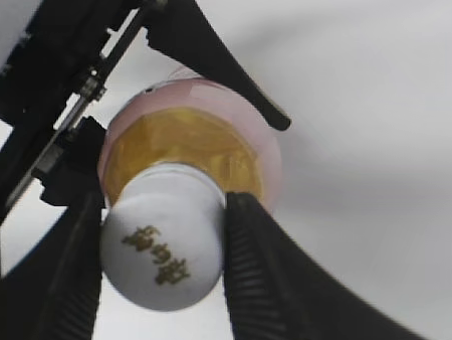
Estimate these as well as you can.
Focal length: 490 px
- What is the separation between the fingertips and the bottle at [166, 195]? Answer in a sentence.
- The bottle at [166, 195] lies roughly 2.1 cm from the fingertips.
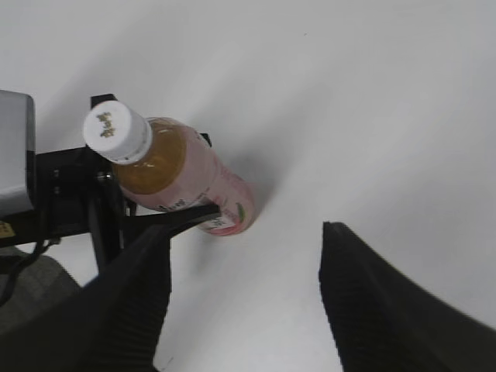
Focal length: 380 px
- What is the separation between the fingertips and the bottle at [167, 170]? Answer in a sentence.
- The bottle at [167, 170] lies roughly 11.7 cm from the fingertips.
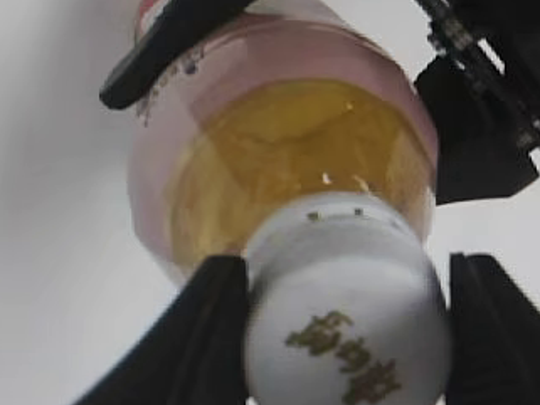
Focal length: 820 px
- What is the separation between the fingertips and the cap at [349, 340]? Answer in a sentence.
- The cap at [349, 340] lies roughly 1.1 cm from the fingertips.
